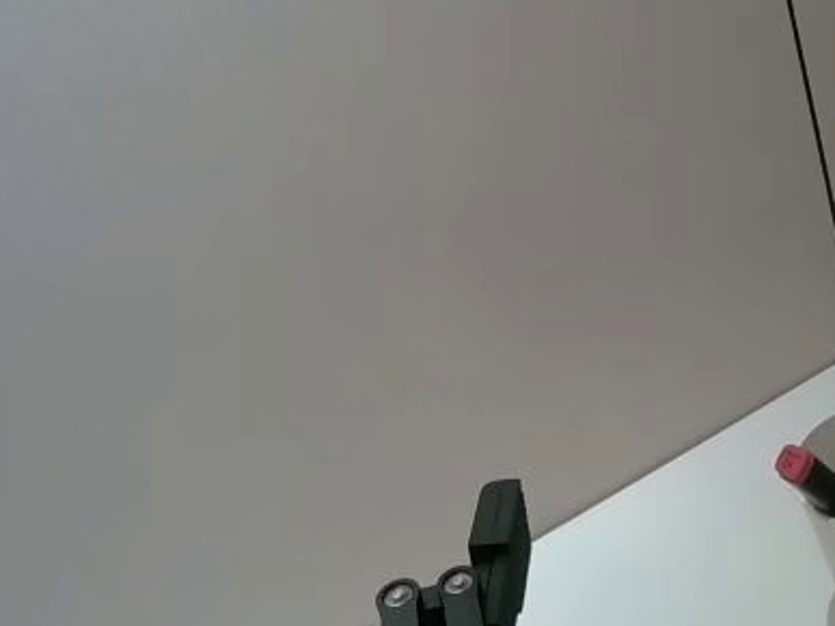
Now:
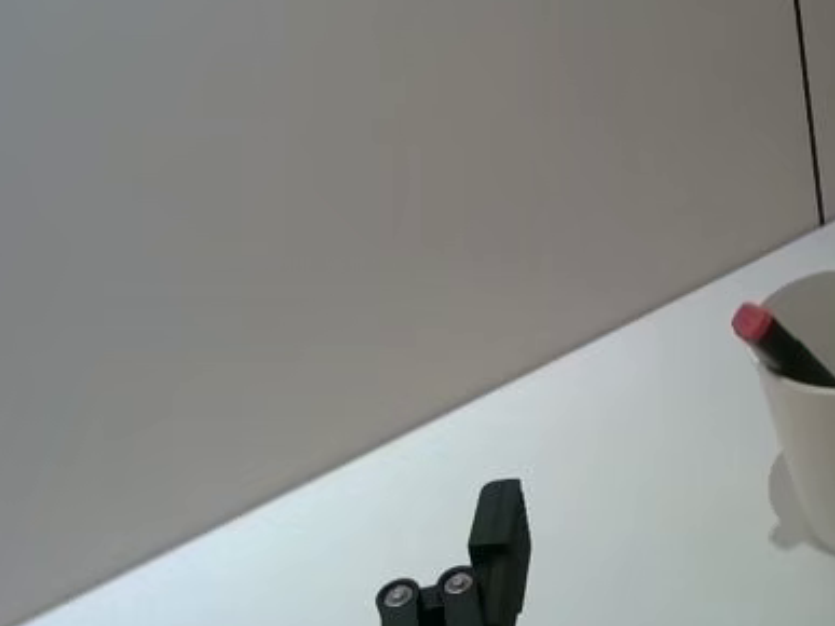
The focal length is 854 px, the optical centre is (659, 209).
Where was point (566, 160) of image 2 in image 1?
[603, 298]
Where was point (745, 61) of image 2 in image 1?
[773, 191]
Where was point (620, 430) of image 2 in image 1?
[668, 571]
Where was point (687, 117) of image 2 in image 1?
[719, 248]
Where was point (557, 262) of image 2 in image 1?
[598, 398]
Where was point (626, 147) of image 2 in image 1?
[662, 281]
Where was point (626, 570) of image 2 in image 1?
out of view
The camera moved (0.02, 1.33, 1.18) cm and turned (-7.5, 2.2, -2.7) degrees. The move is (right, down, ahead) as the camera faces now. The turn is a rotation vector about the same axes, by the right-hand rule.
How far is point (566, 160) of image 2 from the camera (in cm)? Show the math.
Match in image 1: (603, 298)
Lens distortion: small
Corrected for the turn = (603, 298) rotated by (7.5, -2.2, 2.7) degrees = (569, 183)
Parallax in y = 183 - 160 = 23 px
Pixels from centre = 183 - 209 = -26 px
Depth = (focal length * move down - pixels from centre * move ahead) / parallax = (854 * 1.33 - (-26) * 1.18) / 23 = (1135.82 - (-30.68)) / 23 = 1166.5 / 23 = 50.7 cm
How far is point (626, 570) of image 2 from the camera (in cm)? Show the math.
Match in image 1: out of view, so can't triangulate
Depth ~ 41.5 cm
